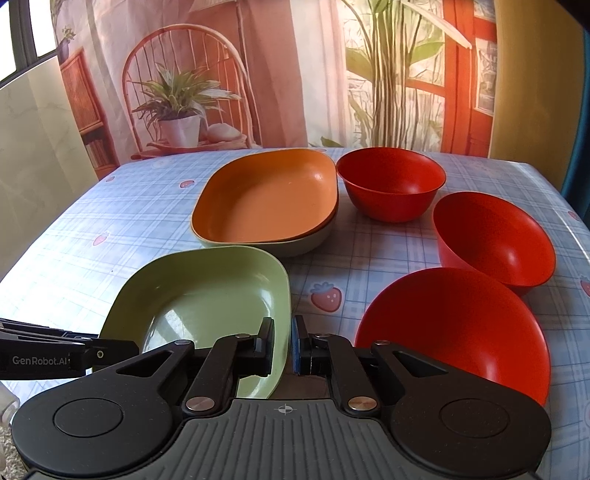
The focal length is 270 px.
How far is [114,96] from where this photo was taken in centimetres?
62.6

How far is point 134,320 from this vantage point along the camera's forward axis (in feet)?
0.591

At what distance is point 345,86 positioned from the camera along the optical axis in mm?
463

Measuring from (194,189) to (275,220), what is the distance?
17.4 centimetres

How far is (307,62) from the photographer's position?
45.1 centimetres

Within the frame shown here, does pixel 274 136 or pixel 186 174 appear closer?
pixel 186 174

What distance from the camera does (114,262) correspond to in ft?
0.973

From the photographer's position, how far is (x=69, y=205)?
3.260ft

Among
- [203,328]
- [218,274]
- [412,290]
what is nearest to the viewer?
[412,290]

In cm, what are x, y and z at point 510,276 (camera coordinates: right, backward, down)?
(20.7, -19.2, 1.8)

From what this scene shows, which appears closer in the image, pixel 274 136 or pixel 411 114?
pixel 411 114

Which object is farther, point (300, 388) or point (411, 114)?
point (411, 114)

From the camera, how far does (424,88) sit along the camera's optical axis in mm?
401

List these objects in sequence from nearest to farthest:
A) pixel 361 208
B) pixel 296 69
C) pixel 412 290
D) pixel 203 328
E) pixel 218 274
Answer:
pixel 412 290 < pixel 203 328 < pixel 218 274 < pixel 361 208 < pixel 296 69

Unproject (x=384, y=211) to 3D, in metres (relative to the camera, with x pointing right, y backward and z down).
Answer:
(0.096, -0.254, -0.045)

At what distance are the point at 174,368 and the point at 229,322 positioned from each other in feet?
0.377

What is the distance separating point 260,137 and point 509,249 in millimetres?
569

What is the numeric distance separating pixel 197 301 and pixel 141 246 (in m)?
0.164

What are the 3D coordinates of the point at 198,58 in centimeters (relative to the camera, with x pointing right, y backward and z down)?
(-20.3, -49.4, -45.9)

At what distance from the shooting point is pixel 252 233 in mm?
286

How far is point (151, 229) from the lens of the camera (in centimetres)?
33.4

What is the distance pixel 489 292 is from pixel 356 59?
486 mm
